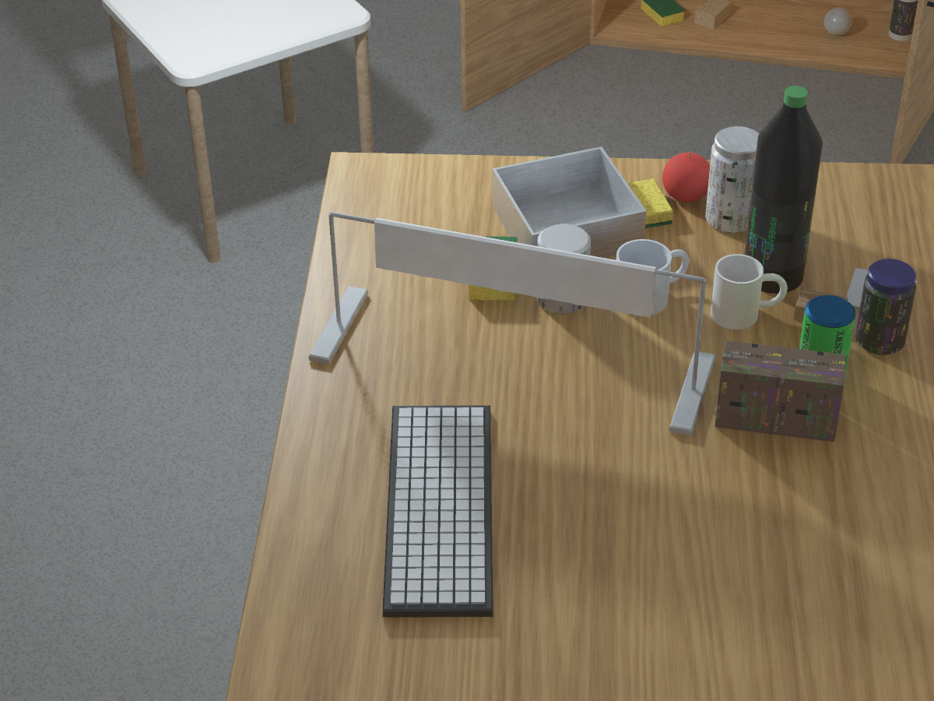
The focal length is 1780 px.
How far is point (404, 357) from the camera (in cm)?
245.5
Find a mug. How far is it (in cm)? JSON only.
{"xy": [741, 291], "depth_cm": 244.9}
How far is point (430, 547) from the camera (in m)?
2.162
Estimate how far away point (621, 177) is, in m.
2.657
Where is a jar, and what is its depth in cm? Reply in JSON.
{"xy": [886, 306], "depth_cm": 238.7}
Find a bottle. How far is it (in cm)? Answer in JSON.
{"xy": [784, 191], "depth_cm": 243.8}
